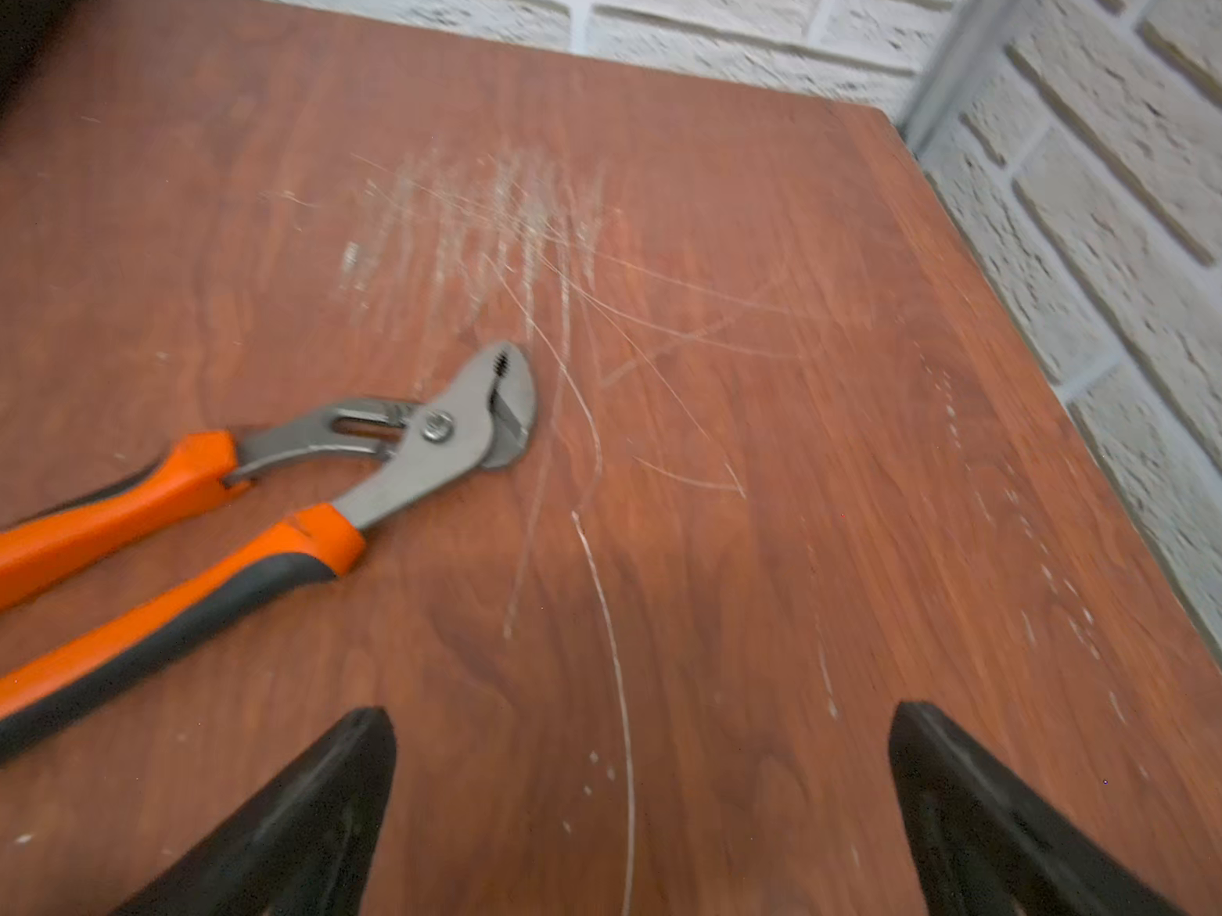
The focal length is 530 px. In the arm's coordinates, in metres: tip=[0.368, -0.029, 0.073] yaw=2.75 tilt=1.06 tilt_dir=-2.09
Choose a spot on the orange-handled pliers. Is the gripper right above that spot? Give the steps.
Orange-handled pliers: pixel (440, 432)
Spot straight below the gripper: (603, 763)
Gap right in the picture ≈ -0.058 m
Gap up in the picture ≈ 0.083 m
Picture right, in the arm's axes = (cos(yaw), sin(yaw)) = (cos(2.75), sin(2.75)) = (-0.924, 0.382)
Picture up, in the arm's axes = (-sin(yaw), cos(yaw)) = (-0.382, -0.924)
Move = gap right * picture right + gap up * picture up = -0.058 * (-0.924, 0.382) + 0.083 * (-0.382, -0.924) = (0.022, -0.099) m
Goal = tip + move = (0.368, -0.029) + (0.022, -0.099) = (0.390, -0.128) m
Distance to move = sqrt(0.022^2 + (-0.099)^2) = 0.101 m
Lined up (within 0.02 m)? 0.101 >= 0.02, so no
